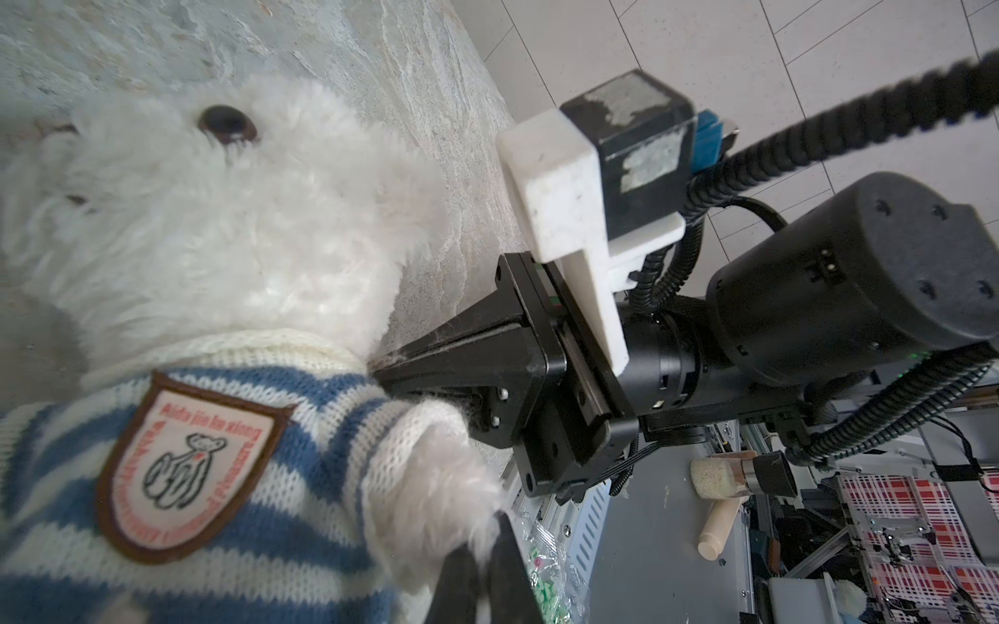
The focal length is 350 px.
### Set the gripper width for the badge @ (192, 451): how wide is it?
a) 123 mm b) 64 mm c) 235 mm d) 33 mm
d

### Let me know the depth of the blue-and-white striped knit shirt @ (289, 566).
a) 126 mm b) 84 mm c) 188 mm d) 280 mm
b

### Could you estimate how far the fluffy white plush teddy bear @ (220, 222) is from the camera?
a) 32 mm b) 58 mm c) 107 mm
c

